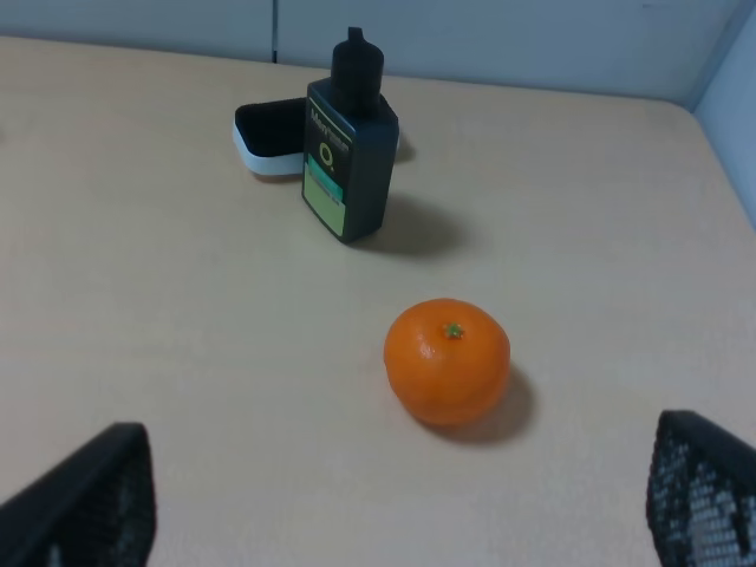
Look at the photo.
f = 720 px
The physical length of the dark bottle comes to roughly 146 mm.
